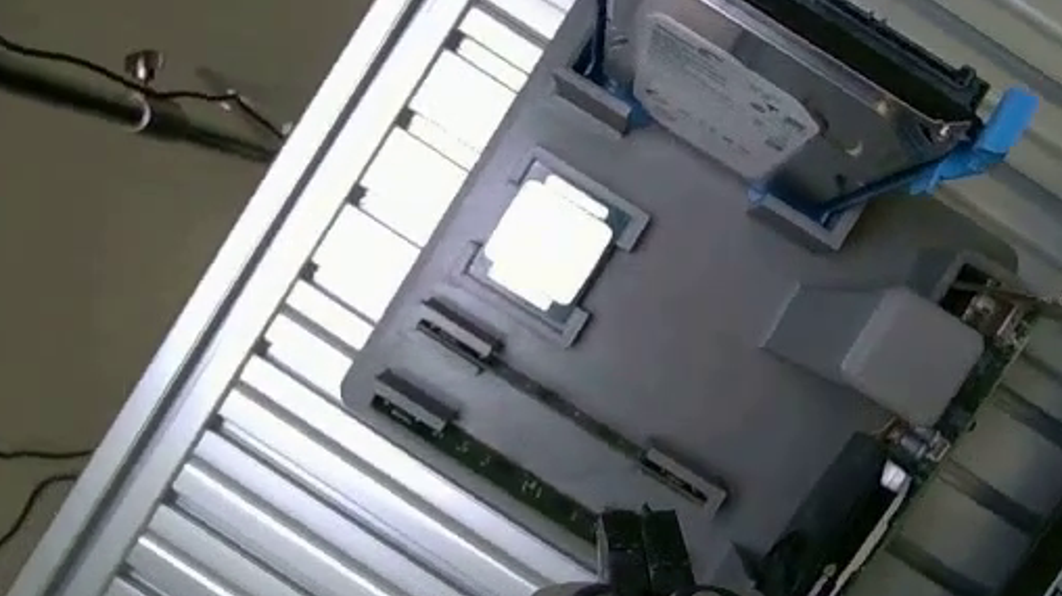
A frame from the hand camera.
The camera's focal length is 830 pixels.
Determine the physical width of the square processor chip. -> 4.3 centimeters
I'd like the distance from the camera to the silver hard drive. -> 24.3 centimeters
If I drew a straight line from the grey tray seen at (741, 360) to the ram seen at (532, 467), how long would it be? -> 9.9 centimeters
